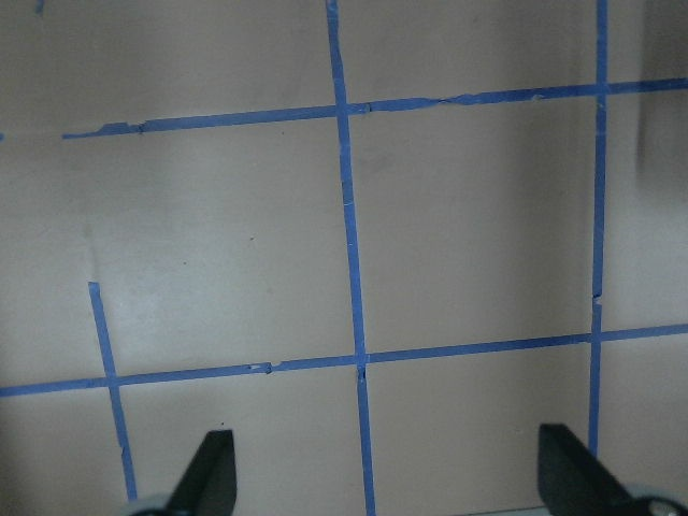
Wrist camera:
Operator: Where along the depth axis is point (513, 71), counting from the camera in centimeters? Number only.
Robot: 44.8
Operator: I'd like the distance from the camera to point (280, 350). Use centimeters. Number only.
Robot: 49.3
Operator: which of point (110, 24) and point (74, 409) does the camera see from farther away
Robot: point (74, 409)
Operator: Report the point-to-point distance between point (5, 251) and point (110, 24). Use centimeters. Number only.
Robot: 22.7
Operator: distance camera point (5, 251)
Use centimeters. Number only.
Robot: 46.1
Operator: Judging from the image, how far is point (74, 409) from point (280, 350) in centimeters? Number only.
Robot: 21.3
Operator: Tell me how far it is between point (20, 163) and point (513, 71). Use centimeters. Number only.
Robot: 44.9
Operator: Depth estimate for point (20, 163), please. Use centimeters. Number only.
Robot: 44.6
